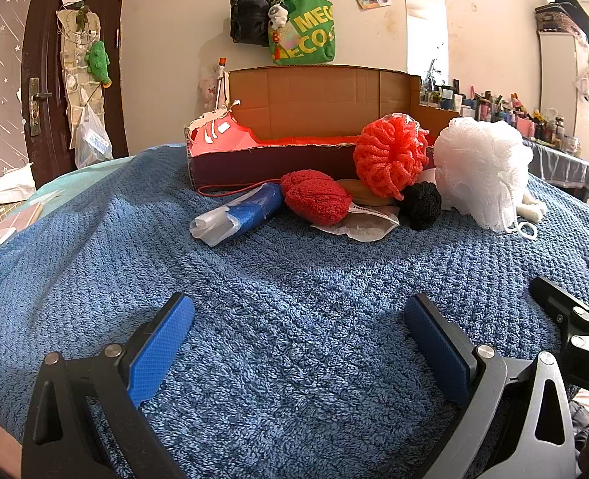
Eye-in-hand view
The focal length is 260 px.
Relative to the camera, the spot at (395, 404) sits at a depth of 6.9 cm.
From where the picture was taken, the spot at (185, 59) is about 107.5 cm away.
The range from the camera to the spot at (195, 411) is 6.8 cm.
In this image, the spot at (299, 84) is behind the spot at (351, 220) by roughly 22.8 cm.
Between the spot at (188, 16) and the spot at (354, 115), the greater distance from the camera belongs to the spot at (188, 16).
From the spot at (395, 404) to the spot at (354, 115) it is 47.1 cm.
